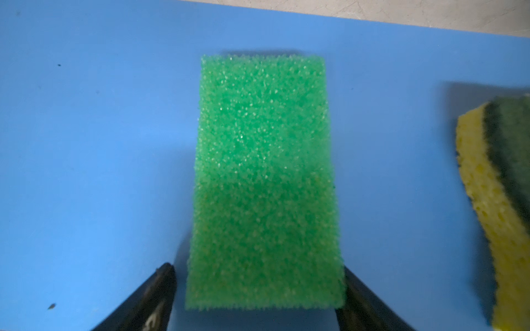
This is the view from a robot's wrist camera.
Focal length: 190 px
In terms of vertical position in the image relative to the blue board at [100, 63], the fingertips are further down.
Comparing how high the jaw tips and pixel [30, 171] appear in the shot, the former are lower.
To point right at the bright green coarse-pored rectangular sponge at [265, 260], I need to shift 7 mm to the right and 14 mm up.
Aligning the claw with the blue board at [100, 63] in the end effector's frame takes 99 mm to the left and 89 mm up.
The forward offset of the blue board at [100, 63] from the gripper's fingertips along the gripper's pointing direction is 77 mm.
